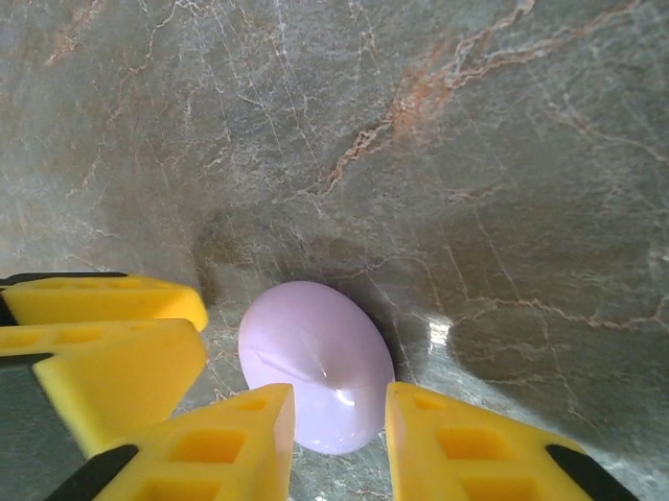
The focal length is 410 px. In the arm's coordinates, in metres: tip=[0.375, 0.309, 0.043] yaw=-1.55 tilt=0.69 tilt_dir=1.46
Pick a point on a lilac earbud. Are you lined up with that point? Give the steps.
Lilac earbud: pixel (307, 338)
Spot straight below the gripper: (355, 387)
Gap right in the picture ≈ -0.013 m
Gap up in the picture ≈ 0.009 m
Picture right, in the arm's axes = (cos(yaw), sin(yaw)) = (cos(-1.55), sin(-1.55)) = (0.021, -1.000)
Picture up, in the arm's axes = (-sin(yaw), cos(yaw)) = (1.000, 0.021)
Move = gap right × picture right + gap up × picture up = -0.013 × (0.021, -1.000) + 0.009 × (1.000, 0.021) = (0.009, 0.013) m
Target = tip + move = (0.375, 0.309) + (0.009, 0.013) = (0.384, 0.322) m
Distance to move = √(0.009² + 0.013²) = 0.016 m
Lined up (within 0.02 m)? 0.016 < 0.02, so yes
